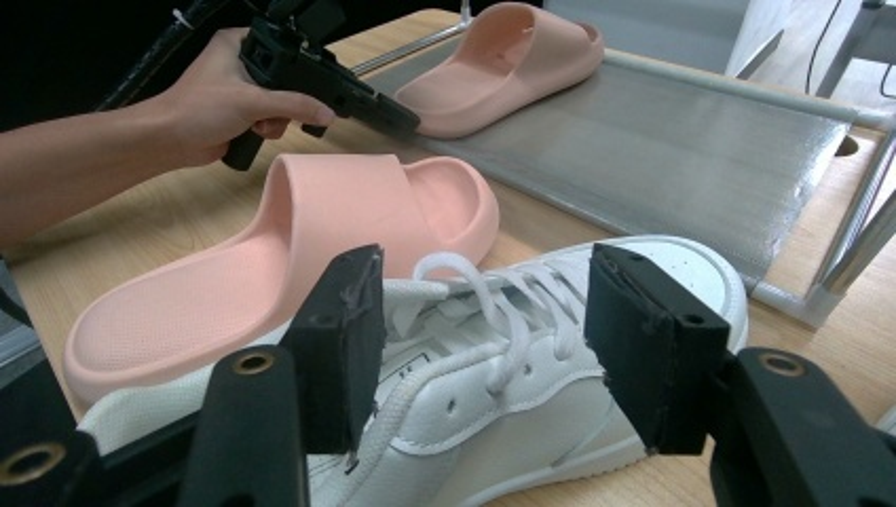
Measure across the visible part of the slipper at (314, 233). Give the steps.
Actual size ≈ 24.4 cm
Endpoints: (75, 326), (475, 172)
Size in pixels = sqrt((475 - 75)^2 + (326 - 172)^2) = 429 px
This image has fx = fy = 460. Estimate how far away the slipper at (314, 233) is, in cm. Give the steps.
Depth = focal length * actual size / size in pixels = 460 * 24.4 / 429 = 26.2 cm
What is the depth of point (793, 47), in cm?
195.8
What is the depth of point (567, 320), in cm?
16.2
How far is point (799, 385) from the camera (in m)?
0.061
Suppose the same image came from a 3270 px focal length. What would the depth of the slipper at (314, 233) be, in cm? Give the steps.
Depth = focal length * actual size / size in pixels = 3270 * 24.4 / 429 = 186.0 cm
